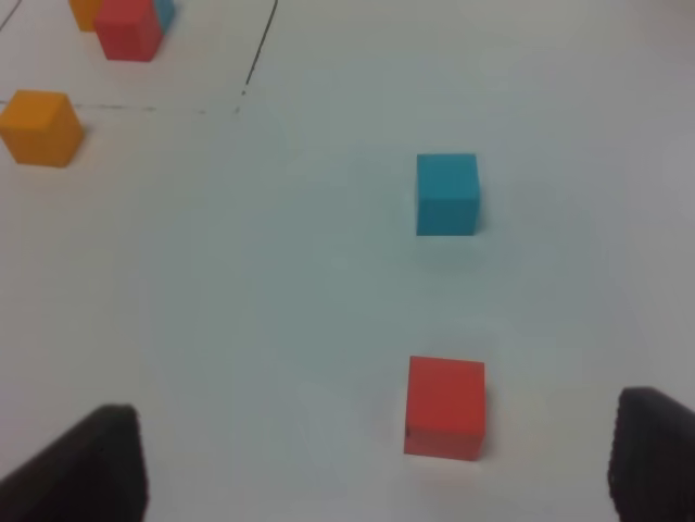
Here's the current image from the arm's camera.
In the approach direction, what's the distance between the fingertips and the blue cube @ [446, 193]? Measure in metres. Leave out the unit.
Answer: 0.308
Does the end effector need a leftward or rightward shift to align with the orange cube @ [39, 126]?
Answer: left
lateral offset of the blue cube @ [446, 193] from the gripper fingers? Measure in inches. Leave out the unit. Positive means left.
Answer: -2.7
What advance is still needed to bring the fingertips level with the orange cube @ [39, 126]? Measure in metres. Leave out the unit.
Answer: 0.370
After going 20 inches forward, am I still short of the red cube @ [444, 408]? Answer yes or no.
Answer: No.
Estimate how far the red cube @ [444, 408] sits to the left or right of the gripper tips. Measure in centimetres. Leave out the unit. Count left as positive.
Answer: -5.0
